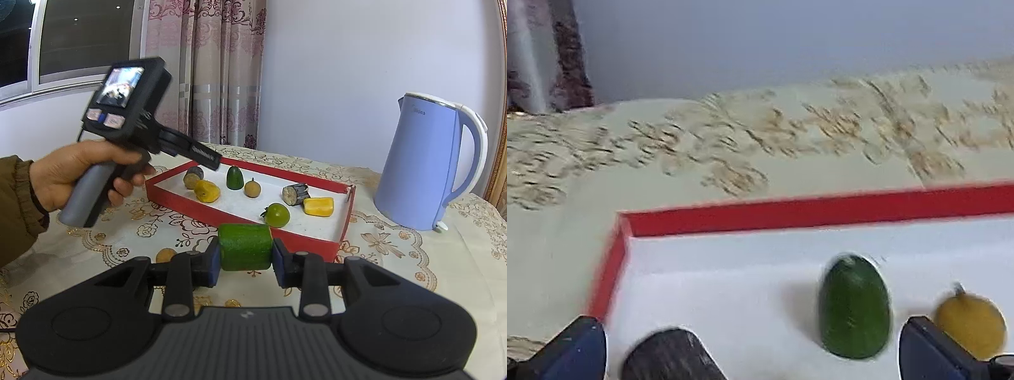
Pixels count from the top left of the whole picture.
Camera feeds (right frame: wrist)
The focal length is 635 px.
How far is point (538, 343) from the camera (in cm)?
26.5
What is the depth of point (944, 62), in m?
1.030
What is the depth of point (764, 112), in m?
0.438
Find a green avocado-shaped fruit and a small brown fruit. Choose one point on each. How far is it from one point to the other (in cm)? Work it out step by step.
Green avocado-shaped fruit: pixel (853, 305), depth ≈ 23.4 cm
Small brown fruit: pixel (969, 322), depth ≈ 22.8 cm
Gap across the image ≈ 4.5 cm
Depth gap = 23.4 - 22.8 = 0.6 cm
Distance = √(gap across the image² + depth gap²) = √(4.5² + 0.6²) = 4.5 cm
